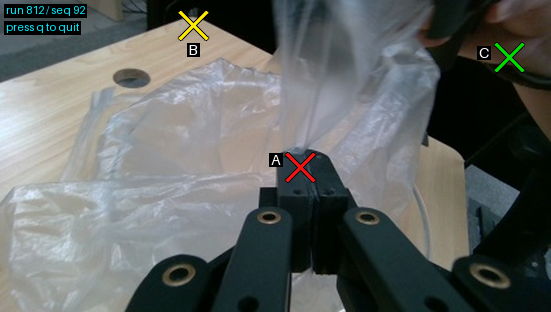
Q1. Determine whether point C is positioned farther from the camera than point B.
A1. No.

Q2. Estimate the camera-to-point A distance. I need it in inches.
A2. 3.9 in.

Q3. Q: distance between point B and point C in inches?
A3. 20.7 in.

